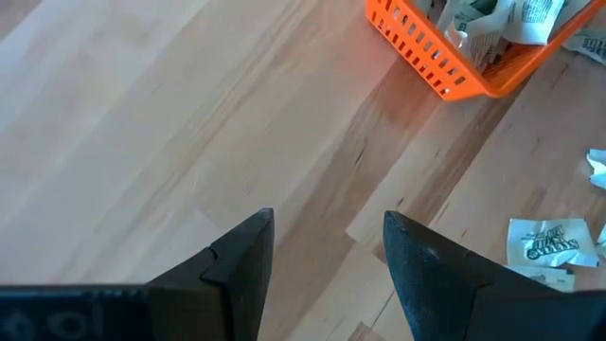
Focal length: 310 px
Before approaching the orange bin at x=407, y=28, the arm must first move 0.052 m right and 0.074 m up.
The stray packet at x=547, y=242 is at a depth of 0.212 m.
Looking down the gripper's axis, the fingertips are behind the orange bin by 0.108 m.
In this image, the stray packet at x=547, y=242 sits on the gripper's right.
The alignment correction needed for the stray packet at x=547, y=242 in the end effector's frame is 0.159 m right and 0.063 m down.
